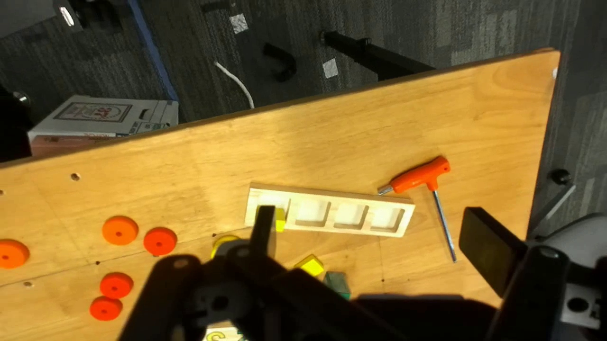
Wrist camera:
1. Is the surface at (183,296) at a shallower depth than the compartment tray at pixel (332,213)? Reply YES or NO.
YES.
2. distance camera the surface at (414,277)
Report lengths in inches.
21.0 in.
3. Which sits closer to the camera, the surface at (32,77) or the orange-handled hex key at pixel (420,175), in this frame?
The orange-handled hex key at pixel (420,175).
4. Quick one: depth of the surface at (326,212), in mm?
442 mm.
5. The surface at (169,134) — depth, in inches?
14.6 in.
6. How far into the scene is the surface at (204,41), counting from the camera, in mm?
1146 mm.
